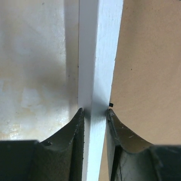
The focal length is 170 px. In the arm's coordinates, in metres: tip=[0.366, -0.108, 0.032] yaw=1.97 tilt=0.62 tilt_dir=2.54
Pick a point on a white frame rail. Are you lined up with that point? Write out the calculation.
White frame rail: at (97, 57)
Going straight down, the gripper lands at: (96, 112)
Gap right in the picture ≈ -0.004 m
Gap up in the picture ≈ 0.056 m
Picture right, in the arm's axes = (cos(yaw), sin(yaw)) = (cos(1.97), sin(1.97)) = (-0.389, 0.921)
Picture up, in the arm's axes = (-sin(yaw), cos(yaw)) = (-0.921, -0.389)
Move = gap right × picture right + gap up × picture up = -0.004 × (-0.389, 0.921) + 0.056 × (-0.921, -0.389) = (-0.050, -0.025) m
New position = tip + move = (0.366, -0.108) + (-0.050, -0.025) = (0.316, -0.133) m
Length of the move = √((-0.050)² + (-0.025)²) = 0.056 m
Lined up (within 0.02 m)? 0.056 ≥ 0.02, so no
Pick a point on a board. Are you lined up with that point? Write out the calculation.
Board: at (179, 68)
Going straight down, the gripper lands at: (96, 112)
Gap right in the picture ≈ 0.138 m
Gap up in the picture ≈ 0.008 m
Picture right, in the arm's axes = (cos(yaw), sin(yaw)) = (cos(1.97), sin(1.97)) = (-0.389, 0.921)
Picture up, in the arm's axes = (-sin(yaw), cos(yaw)) = (-0.921, -0.389)
Move = gap right × picture right + gap up × picture up = 0.138 × (-0.389, 0.921) + 0.008 × (-0.921, -0.389) = (-0.061, 0.124) m
New position = tip + move = (0.366, -0.108) + (-0.061, 0.124) = (0.305, 0.016) m
Length of the move = √((-0.061)² + 0.124²) = 0.138 m
Lined up (within 0.02 m)? 0.138 ≥ 0.02, so no
